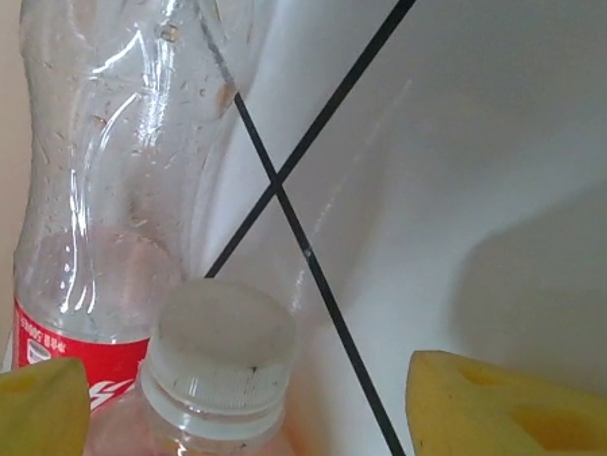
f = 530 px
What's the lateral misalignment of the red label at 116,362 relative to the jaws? 0.041 metres to the left.
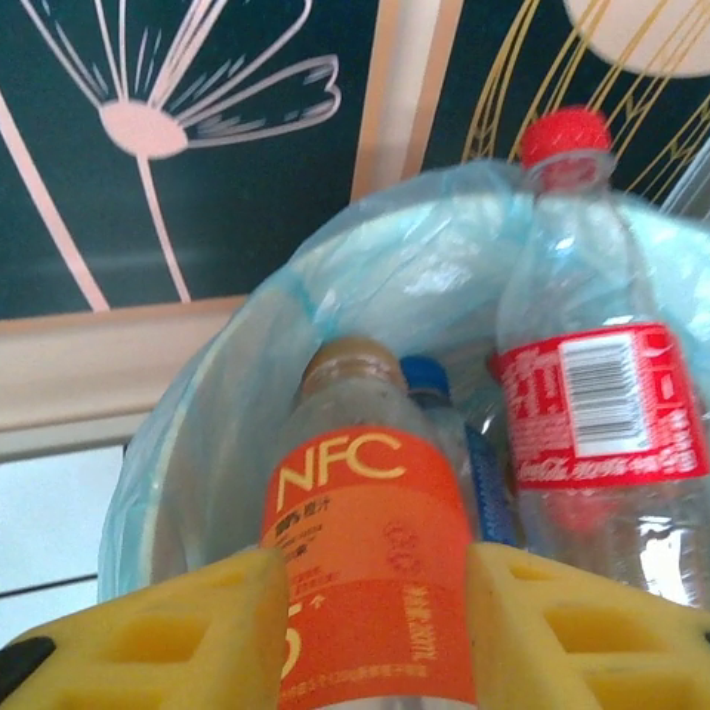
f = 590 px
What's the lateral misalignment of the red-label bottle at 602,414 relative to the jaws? 0.067 metres to the right.
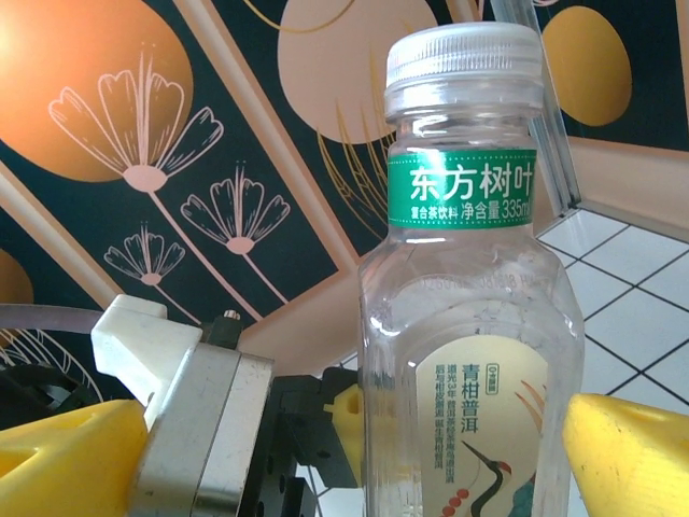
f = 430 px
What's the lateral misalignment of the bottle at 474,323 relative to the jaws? 0.029 metres to the right.
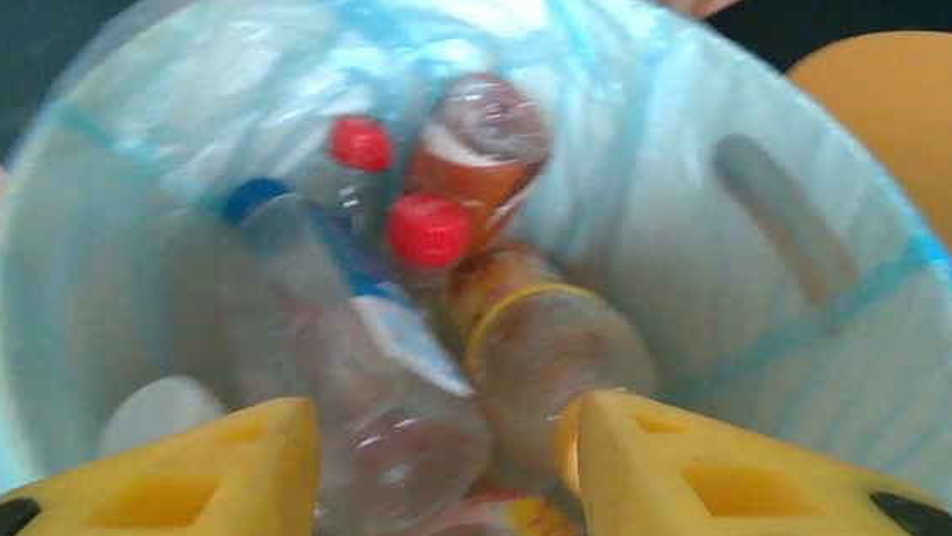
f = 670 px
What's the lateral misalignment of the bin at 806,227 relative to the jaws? 0.132 metres to the right.
